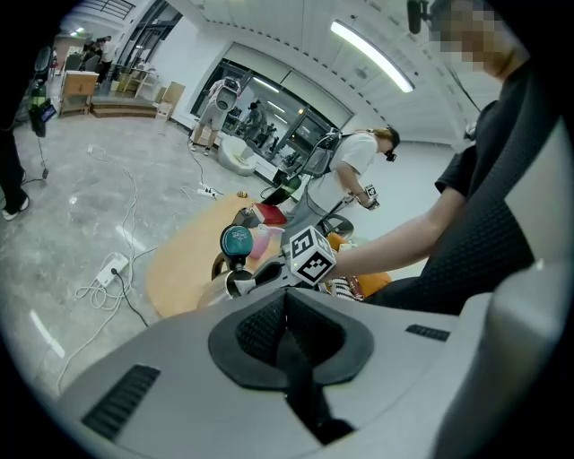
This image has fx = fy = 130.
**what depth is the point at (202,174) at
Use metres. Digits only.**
1.75

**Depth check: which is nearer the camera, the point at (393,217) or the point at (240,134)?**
point at (393,217)

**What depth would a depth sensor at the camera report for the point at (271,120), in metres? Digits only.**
2.86

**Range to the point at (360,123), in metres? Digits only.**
2.47

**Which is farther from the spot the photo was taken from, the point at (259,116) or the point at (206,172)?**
point at (259,116)

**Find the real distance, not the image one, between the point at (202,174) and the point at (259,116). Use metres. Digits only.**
2.30

